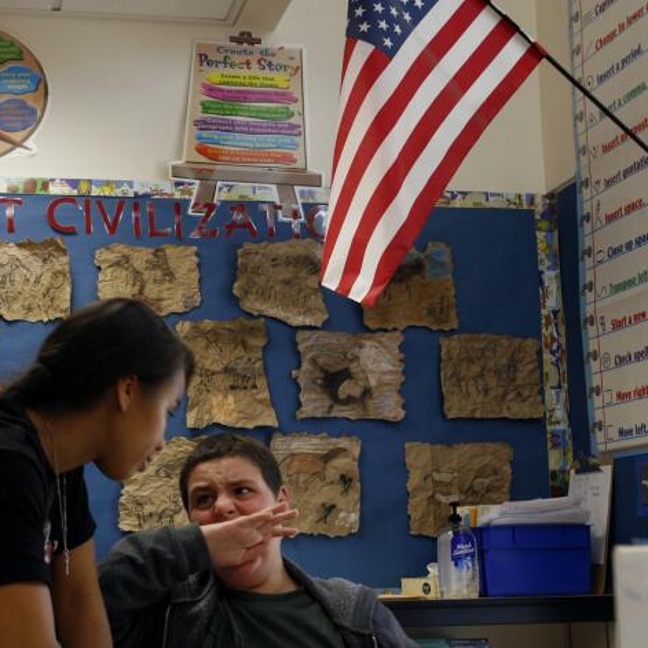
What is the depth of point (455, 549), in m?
3.650
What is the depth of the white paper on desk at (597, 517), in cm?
372.1
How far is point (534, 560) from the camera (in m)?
3.570
